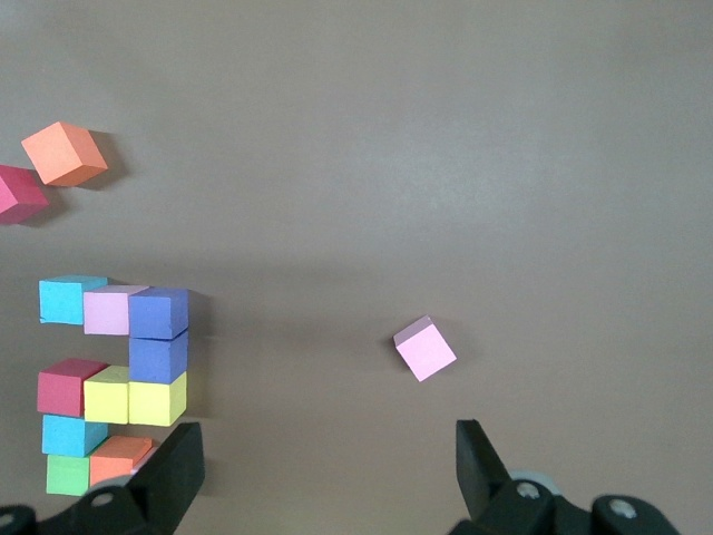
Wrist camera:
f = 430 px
The width of the pink block at (421, 346) is 6.0 cm.
From the lens, the purple block at (157, 361) is about 59.2 cm away.
Taking depth into account, the yellow block at (157, 404) and the pink block at (421, 346) are 37.6 cm apart.
